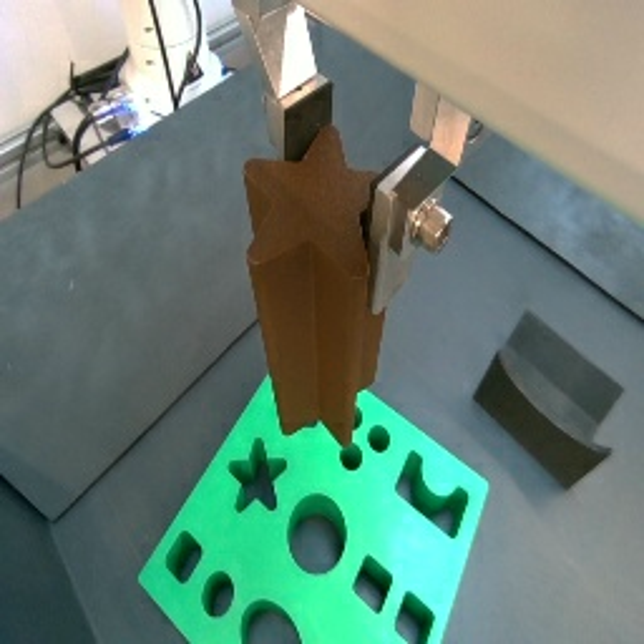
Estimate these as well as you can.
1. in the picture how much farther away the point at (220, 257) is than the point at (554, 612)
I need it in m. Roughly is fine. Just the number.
0.11
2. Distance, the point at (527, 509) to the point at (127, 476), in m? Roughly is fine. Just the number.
0.43
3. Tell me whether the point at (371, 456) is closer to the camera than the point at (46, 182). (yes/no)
yes
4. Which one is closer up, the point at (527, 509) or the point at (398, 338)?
point at (527, 509)
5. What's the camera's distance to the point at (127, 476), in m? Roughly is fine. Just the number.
0.43
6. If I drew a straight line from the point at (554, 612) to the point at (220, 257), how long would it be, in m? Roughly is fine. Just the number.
0.45
